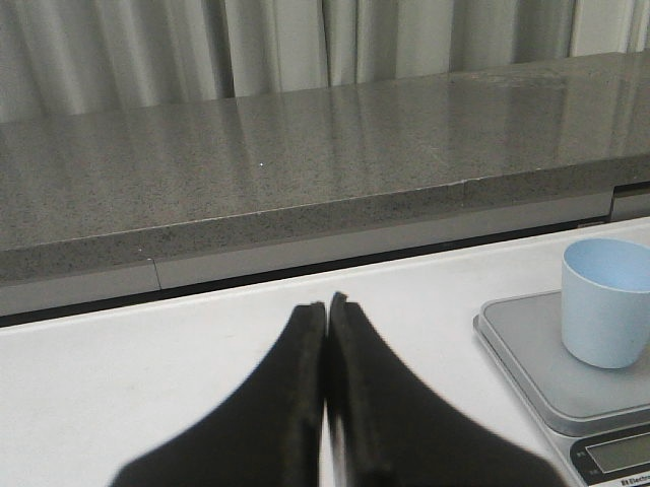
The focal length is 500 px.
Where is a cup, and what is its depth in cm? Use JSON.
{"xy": [605, 271], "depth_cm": 40.4}
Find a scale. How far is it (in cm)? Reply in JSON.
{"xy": [590, 410], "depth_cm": 35.8}
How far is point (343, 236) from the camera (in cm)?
60.0
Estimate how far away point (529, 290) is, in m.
0.548
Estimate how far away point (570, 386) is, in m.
0.379
